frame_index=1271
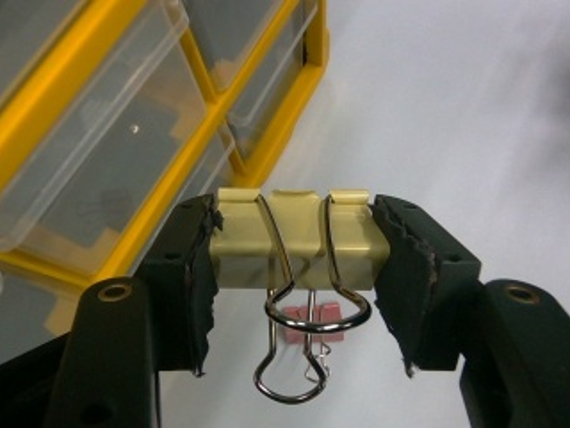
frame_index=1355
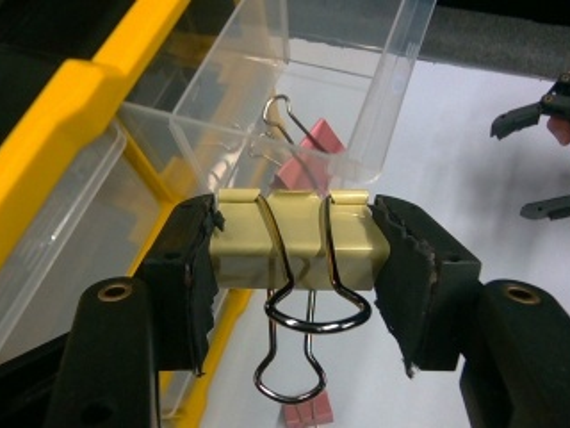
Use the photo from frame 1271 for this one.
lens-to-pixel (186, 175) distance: 21.9 cm
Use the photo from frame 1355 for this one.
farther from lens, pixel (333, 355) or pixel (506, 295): pixel (333, 355)
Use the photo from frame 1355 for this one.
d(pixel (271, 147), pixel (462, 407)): 33.3 cm
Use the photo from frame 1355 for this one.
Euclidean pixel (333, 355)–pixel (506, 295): 33.1 cm
